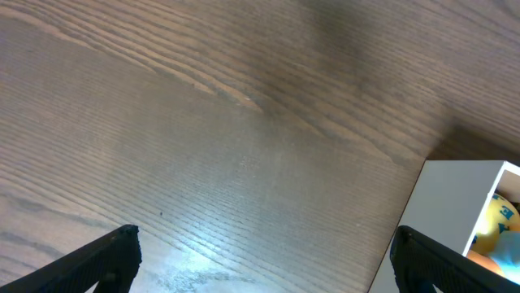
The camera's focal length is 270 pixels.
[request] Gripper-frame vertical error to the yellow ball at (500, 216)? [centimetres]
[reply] down: 9.5
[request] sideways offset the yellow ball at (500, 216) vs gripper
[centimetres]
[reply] right: 22.6
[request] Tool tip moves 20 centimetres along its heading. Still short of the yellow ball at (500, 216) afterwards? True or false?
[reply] false
